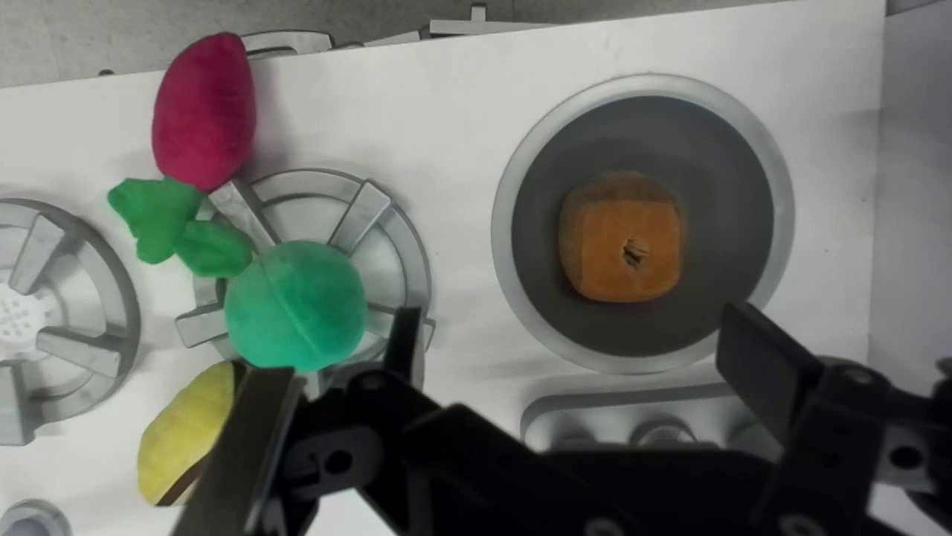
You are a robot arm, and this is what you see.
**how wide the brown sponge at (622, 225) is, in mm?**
67 mm

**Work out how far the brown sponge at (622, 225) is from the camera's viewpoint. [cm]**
29.9 cm

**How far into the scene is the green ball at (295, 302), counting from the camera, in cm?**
23.7 cm

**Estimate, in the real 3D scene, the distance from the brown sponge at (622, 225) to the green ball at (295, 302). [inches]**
6.9 in

